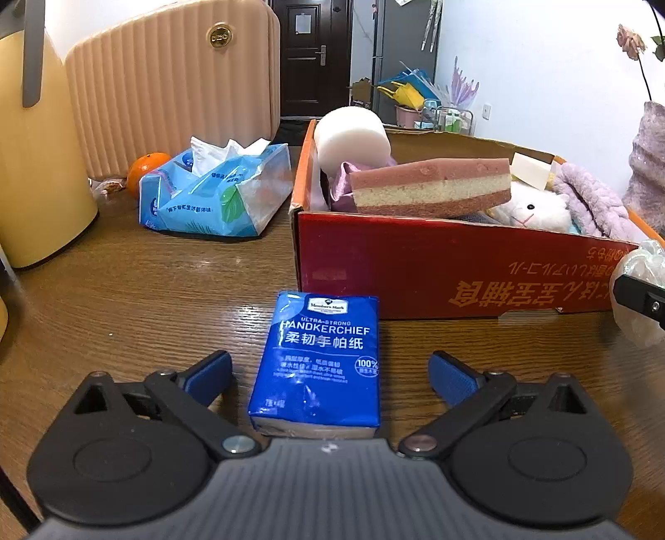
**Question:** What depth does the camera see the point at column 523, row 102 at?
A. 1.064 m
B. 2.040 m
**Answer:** A

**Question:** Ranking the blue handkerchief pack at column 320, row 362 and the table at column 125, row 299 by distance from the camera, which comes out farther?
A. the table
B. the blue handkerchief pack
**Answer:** A

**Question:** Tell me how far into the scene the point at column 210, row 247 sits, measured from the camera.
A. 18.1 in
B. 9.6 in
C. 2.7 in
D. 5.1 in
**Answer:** B

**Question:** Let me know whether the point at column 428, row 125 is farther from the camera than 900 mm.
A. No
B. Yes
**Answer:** B

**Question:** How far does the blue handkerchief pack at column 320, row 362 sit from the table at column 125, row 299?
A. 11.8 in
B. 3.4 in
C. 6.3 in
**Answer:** C

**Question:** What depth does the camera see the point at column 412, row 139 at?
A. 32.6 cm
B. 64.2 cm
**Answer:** A

